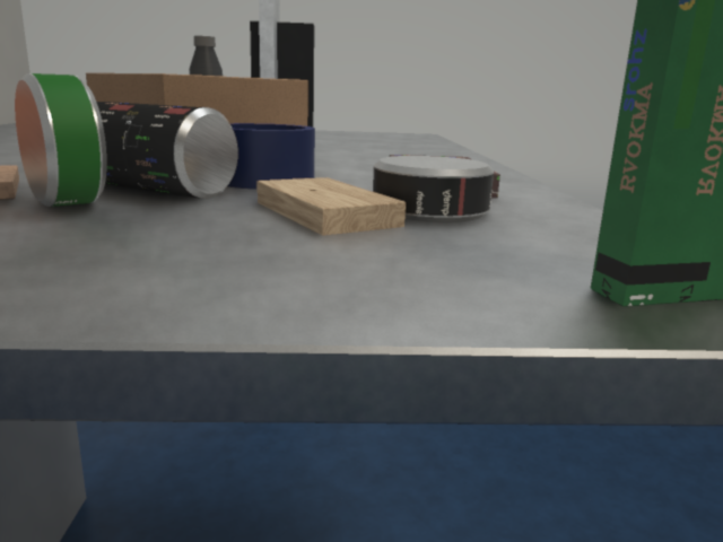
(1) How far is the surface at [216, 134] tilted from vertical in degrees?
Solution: 0
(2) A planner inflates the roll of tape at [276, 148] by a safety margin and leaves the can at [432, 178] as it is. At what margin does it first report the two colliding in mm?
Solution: 89
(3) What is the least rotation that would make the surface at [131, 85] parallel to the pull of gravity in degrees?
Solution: 0
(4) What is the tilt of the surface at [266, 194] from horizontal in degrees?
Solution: 90
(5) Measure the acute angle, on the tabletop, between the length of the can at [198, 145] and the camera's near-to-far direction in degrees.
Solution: 63
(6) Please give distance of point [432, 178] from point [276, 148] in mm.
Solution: 160
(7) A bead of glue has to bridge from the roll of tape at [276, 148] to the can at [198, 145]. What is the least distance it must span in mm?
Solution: 15
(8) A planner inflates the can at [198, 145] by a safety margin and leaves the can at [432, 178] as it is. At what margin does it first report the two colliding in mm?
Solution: 111
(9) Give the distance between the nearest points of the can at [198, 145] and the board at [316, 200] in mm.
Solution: 34
